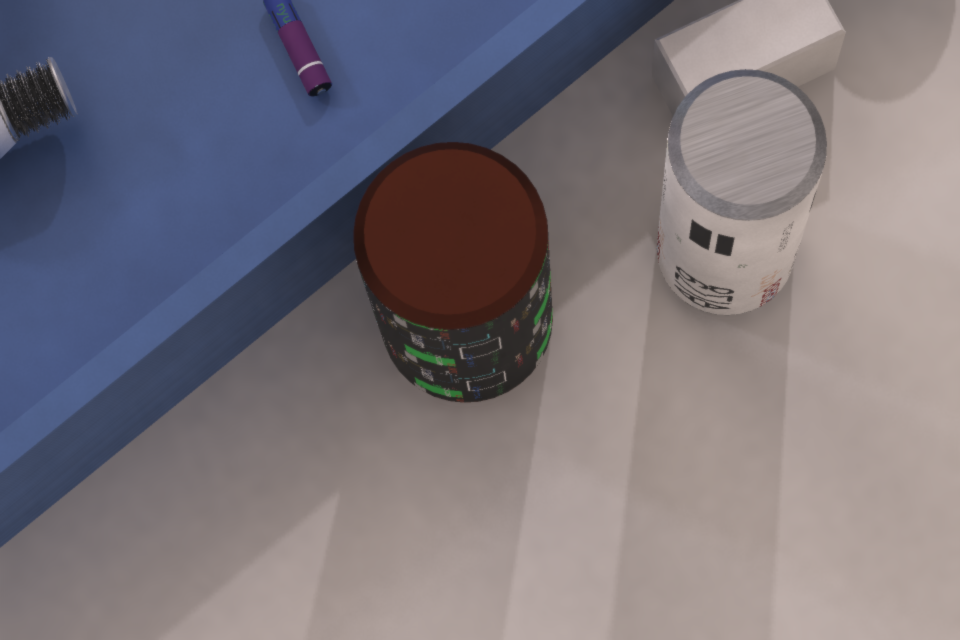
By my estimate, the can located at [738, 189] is 787 mm from the camera.
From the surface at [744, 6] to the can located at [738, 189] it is 137 mm.
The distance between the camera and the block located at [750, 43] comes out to 897 mm.
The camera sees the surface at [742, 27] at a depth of 899 mm.
